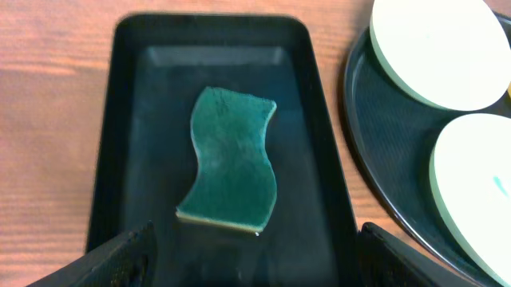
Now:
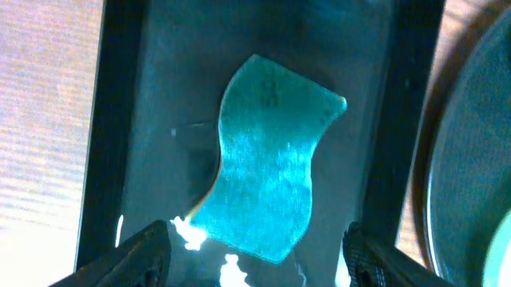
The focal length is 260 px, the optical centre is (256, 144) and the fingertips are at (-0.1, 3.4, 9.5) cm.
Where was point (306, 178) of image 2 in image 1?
[264, 158]
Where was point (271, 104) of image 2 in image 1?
[224, 112]
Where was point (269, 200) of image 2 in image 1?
[240, 178]
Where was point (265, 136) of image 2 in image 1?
[225, 134]
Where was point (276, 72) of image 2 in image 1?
[223, 93]
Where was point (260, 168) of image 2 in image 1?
[227, 156]
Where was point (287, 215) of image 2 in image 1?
[258, 187]
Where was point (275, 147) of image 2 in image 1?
[235, 140]
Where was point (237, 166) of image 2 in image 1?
[210, 159]
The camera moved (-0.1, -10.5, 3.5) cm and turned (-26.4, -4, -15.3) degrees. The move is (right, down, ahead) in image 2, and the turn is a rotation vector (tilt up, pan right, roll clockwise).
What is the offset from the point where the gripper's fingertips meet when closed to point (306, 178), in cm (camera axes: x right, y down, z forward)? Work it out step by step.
In image 1: (264, 158)
Lens distortion: small
Without the rotation = (264, 158) rotated by (26.4, 4, 15.3) degrees = (297, 38)
Parallax in y = 38 - 178 = -140 px
Pixels from centre = 38 - 144 = -106 px
Depth = (focal length * move down - pixels from centre * move ahead) / parallax = (260 * (-10.5) - (-106) * 3.5) / (-140) = (-2730 - (-371)) / (-140) = -2359 / (-140) = 16.9 cm
Right of the camera = (x - centre x) * depth / focal length = (306 - 256) * 16.9 / 260 = 3.2 cm
Down from the camera = (y - centre y) * depth / focal length = (178 - 144) * 16.9 / 260 = 2.2 cm
From the fingertips = (right, down, depth) - fingertips = (3.2, 2.2, 16.9) - (-0.1, 3.4, 9.5) = (3.3, -1.2, 7.4) cm
Between the fingers? no
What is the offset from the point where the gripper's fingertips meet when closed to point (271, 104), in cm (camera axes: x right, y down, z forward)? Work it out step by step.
In image 1: (224, 112)
Lens distortion: small
Without the rotation = (224, 112) rotated by (26.4, 4, 15.3) degrees = (268, -32)
Parallax in y = -32 - 104 = -136 px
Pixels from centre = -32 - 144 = -176 px
Depth = (focal length * move down - pixels from centre * move ahead) / parallax = (260 * (-10.5) - (-176) * 3.5) / (-136) = (-2730 - (-616)) / (-136) = -2114 / (-136) = 15.5 cm
Right of the camera = (x - centre x) * depth / focal length = (271 - 256) * 15.5 / 260 = 0.9 cm
Down from the camera = (y - centre y) * depth / focal length = (104 - 144) * 15.5 / 260 = -2.4 cm
From the fingertips = (right, down, depth) - fingertips = (0.9, -2.4, 15.5) - (-0.1, 3.4, 9.5) = (1.0, -5.8, 6.0) cm
Between the fingers? no
